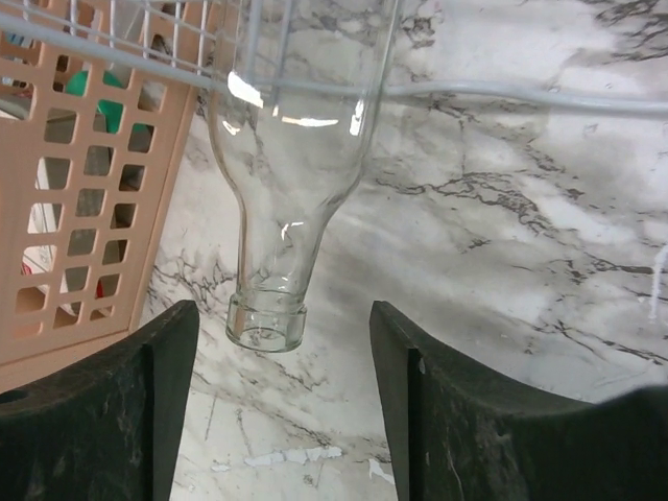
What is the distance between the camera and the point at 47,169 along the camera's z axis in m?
0.185

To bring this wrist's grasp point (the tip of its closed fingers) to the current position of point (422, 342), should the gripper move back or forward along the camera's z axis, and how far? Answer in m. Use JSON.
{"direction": "back", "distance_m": 0.042}

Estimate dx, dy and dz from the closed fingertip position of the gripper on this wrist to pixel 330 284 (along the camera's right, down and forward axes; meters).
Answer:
(0.014, -0.004, 0.059)

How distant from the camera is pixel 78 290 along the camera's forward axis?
220 millimetres

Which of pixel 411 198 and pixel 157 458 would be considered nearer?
pixel 157 458

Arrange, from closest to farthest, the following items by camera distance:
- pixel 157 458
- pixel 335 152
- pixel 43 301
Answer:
pixel 157 458 → pixel 335 152 → pixel 43 301

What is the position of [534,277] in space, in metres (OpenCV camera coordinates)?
(0.073, 0.010, 0.170)

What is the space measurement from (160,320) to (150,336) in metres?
0.014

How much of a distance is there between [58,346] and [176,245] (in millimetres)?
79

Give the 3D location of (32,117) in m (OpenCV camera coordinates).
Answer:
(-0.116, -0.051, 0.165)

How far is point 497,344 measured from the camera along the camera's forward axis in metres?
0.178

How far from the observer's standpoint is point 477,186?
17.6 centimetres

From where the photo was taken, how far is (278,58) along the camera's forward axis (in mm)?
195

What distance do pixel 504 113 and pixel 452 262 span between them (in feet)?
0.191

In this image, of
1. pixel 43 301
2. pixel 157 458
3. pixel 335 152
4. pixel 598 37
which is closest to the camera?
pixel 157 458

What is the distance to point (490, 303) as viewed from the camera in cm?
17.7

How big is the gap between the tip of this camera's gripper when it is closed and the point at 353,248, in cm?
6.1

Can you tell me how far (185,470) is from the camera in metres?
0.260

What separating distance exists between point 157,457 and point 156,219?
16.4 centimetres

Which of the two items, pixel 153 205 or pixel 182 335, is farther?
pixel 153 205

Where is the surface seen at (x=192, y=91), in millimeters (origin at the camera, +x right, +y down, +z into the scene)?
(-72, -81, 226)

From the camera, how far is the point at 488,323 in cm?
17.8

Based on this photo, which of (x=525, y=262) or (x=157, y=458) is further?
(x=525, y=262)

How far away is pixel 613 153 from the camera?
156 millimetres

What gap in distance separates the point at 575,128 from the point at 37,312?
239mm

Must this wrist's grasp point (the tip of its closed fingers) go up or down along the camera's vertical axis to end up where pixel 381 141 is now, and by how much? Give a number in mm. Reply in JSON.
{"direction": "up", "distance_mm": 65}

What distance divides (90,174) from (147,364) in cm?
13.9
